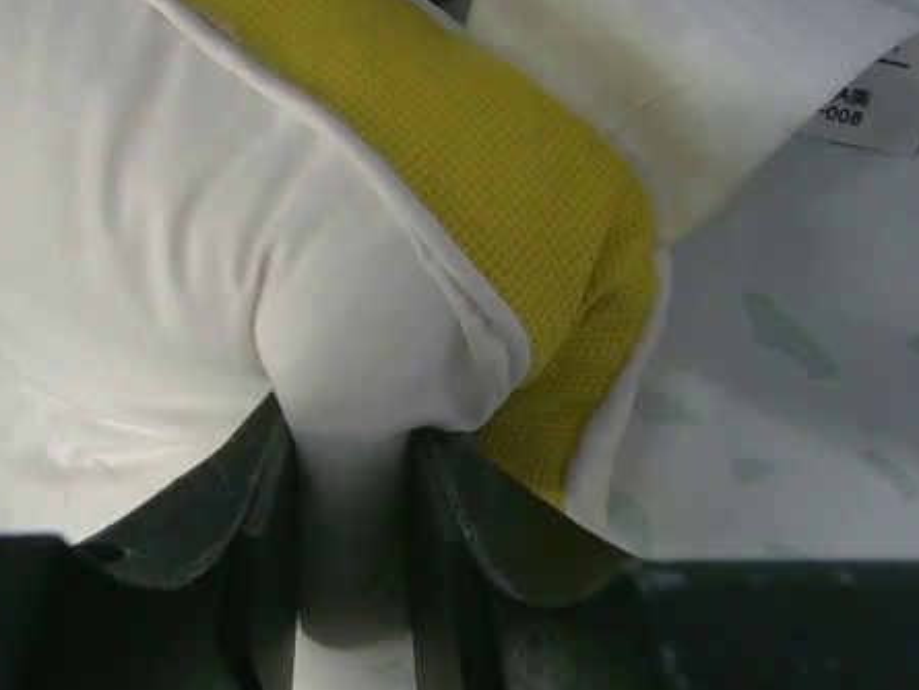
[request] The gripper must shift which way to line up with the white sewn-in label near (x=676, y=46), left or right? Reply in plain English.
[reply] Right, no doubt.
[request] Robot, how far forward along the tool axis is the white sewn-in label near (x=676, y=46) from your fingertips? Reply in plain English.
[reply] Estimated 1.6 centimetres.
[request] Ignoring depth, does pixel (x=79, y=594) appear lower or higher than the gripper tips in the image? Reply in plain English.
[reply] Pixel (x=79, y=594) is lower in the image.
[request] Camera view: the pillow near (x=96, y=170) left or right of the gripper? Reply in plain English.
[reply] My answer: left.
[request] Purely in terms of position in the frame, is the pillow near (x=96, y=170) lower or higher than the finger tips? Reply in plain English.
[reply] The pillow near (x=96, y=170) is higher in the frame.
